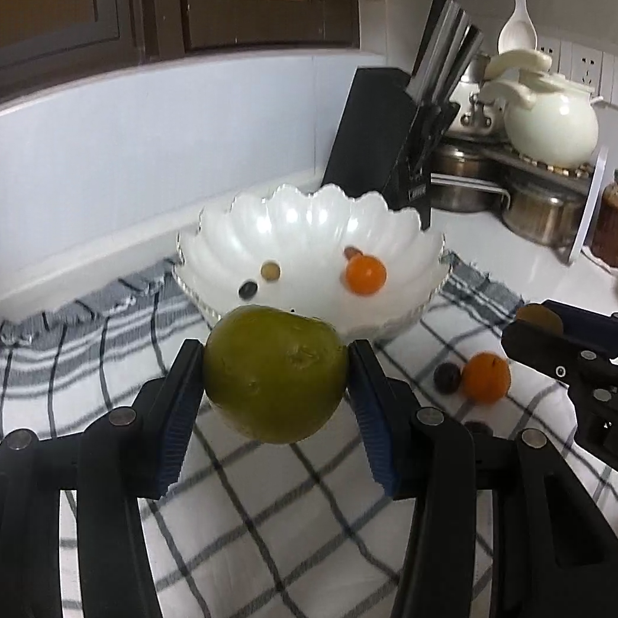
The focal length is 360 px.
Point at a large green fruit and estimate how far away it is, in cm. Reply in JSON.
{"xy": [274, 366], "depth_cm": 9.5}
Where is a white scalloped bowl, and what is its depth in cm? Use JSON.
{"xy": [303, 233], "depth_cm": 47.7}
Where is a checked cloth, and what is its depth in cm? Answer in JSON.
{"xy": [261, 532], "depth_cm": 19.1}
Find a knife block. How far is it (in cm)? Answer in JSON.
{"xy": [376, 147], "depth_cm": 44.6}
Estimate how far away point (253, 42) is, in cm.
49.4
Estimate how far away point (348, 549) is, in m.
0.18
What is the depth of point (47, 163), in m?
0.34
